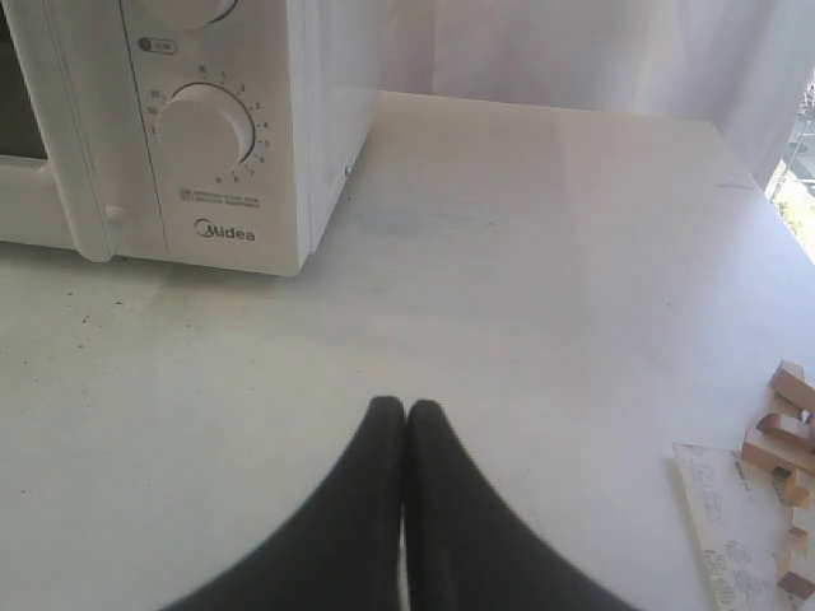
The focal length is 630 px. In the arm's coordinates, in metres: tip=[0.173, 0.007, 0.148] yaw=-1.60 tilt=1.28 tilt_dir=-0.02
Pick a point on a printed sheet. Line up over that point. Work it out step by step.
Printed sheet: at (739, 522)
Going straight down, the gripper lands: below the image
Offset right in the image: about 0.146 m
Offset up in the image: about 0.078 m
Image right, in the arm's axes = (cos(yaw), sin(yaw)) = (cos(-1.60), sin(-1.60)) = (-0.029, -1.000)
Image up, in the arm's axes = (-sin(yaw), cos(yaw)) = (1.000, -0.029)
Move = offset right * image right + offset up * image up = 0.146 * (-0.029, -1.000) + 0.078 * (1.000, -0.029) = (0.074, -0.148) m
Target = tip + move = (0.173, 0.007) + (0.074, -0.148) = (0.247, -0.141) m
Length of the move = sqrt(0.074^2 + (-0.148)^2) = 0.165 m
Lined up before moving (within 0.02 m)? 0.165 >= 0.02, so no
